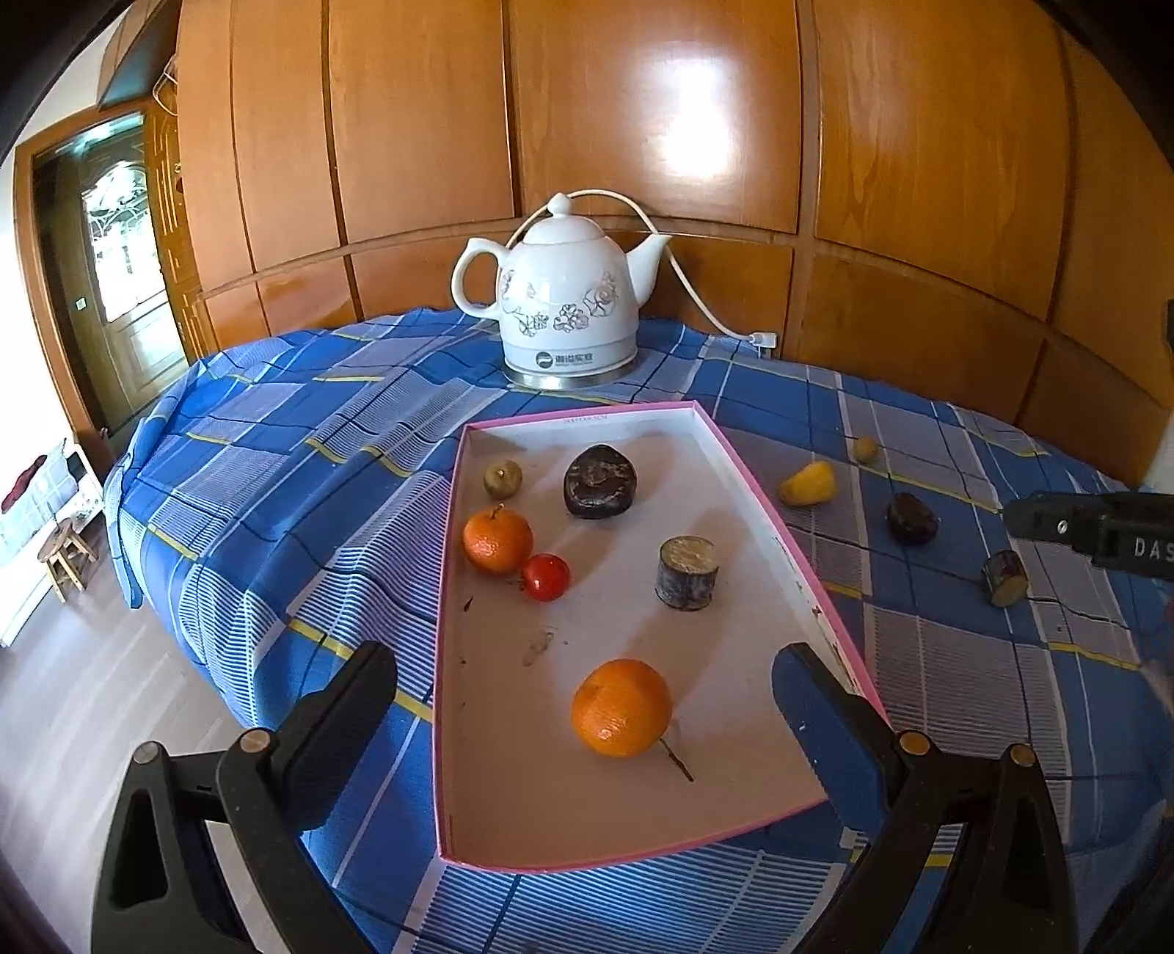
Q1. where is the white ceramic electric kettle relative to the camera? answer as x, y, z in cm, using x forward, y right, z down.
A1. (39.3, -2.0, -19.0)

